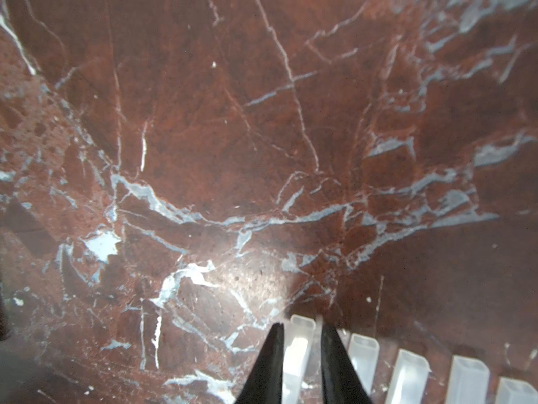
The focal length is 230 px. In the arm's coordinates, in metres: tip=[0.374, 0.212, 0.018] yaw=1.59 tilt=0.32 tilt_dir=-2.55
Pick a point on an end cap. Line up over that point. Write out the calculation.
End cap: at (298, 346)
Spot straight below the gripper: (304, 320)
Offset right in the image ≈ -0.002 m
Offset up in the image ≈ -0.011 m
Image right, in the arm's axes = (cos(yaw), sin(yaw)) = (cos(1.59), sin(1.59)) = (-0.019, 1.000)
Image up, in the arm's axes = (-sin(yaw), cos(yaw)) = (-1.000, -0.019)
Move = offset right × image right + offset up × image up = -0.002 × (-0.019, 1.000) + (-0.011) × (-1.000, -0.019) = (0.011, -0.002) m
Target = tip + move = (0.374, 0.212) + (0.011, -0.002) = (0.385, 0.210) m
Distance to move = √(0.011² + (-0.002)²) = 0.011 m
Already lined up (within 0.02 m)? 0.011 < 0.02, so yes
